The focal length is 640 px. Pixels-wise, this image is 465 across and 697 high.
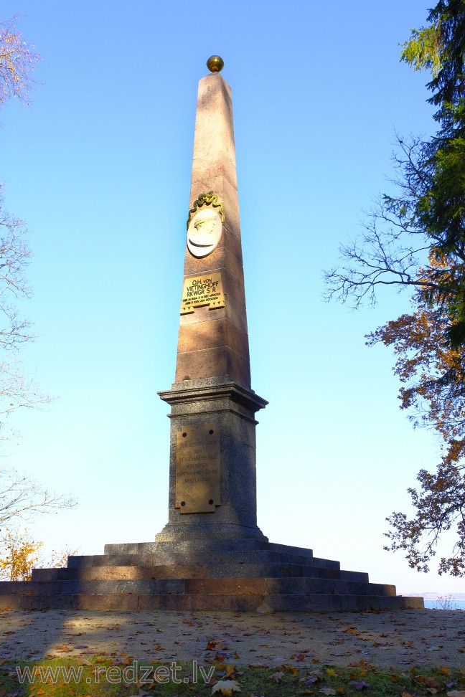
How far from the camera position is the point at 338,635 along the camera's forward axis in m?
6.50

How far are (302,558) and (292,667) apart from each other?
618 centimetres

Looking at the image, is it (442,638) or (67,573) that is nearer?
(442,638)

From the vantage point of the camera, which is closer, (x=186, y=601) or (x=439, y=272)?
(x=186, y=601)

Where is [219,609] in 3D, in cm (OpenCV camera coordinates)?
(-17, 336, 824)

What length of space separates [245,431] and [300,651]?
21.1 ft

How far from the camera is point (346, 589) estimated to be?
1009 cm

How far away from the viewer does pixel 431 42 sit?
1070cm

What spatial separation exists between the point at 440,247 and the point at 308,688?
712cm

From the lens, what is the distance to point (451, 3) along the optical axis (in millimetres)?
9703

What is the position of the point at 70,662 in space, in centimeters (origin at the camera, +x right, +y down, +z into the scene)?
(-129, 251, 511)

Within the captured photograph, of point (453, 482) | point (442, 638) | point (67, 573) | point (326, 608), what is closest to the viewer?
point (442, 638)

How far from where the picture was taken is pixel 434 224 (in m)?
9.11

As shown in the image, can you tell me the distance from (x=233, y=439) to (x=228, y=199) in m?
5.15

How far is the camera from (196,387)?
11.5 m

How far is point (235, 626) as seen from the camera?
22.8 feet

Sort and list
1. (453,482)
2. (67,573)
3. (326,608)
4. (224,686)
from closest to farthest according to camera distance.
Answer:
(224,686) < (326,608) < (67,573) < (453,482)

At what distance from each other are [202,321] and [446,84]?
589cm

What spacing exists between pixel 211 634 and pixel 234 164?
10.3 m

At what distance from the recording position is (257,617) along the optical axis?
762 centimetres

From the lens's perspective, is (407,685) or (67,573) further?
(67,573)

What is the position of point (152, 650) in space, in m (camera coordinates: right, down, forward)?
(-0.69, 2.61, 5.54)

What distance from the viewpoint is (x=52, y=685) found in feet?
15.8
